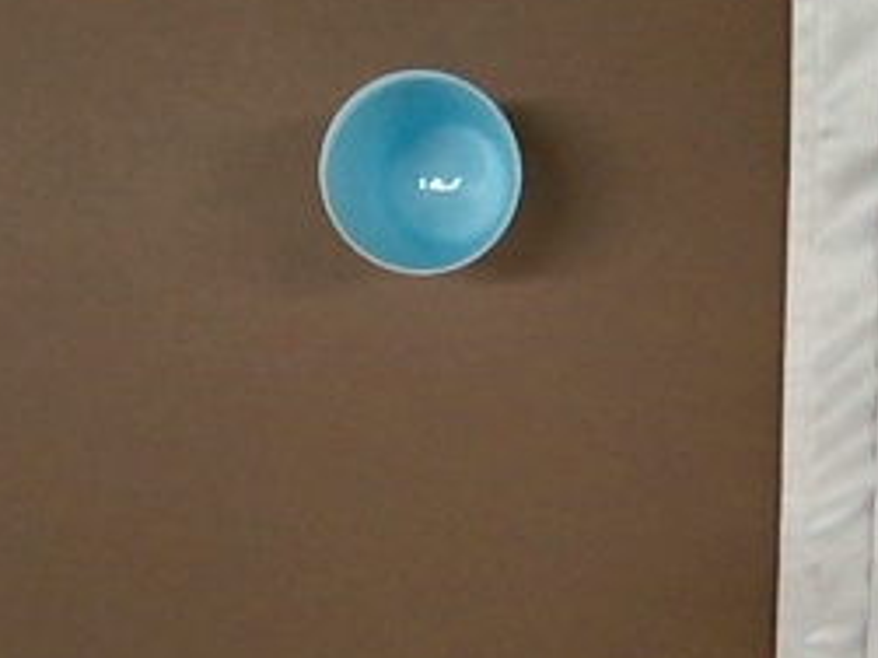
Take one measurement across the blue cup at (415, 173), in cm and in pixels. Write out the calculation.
Physical size ≈ 8.4 cm
Edge pixels: (320, 173), (519, 173)
Size in pixels = 519 - 320 = 199 px
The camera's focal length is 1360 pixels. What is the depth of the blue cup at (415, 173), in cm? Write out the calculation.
Distance = focal length × physical size / size in pixels = 1360 × 8.4 / 199 = 57.4 cm
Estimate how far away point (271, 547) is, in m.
0.611
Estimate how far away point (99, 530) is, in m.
0.612
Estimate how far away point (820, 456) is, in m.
0.597
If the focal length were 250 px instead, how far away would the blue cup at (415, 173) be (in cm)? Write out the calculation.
Distance = focal length × physical size / size in pixels = 250 × 8.4 / 199 = 10.6 cm
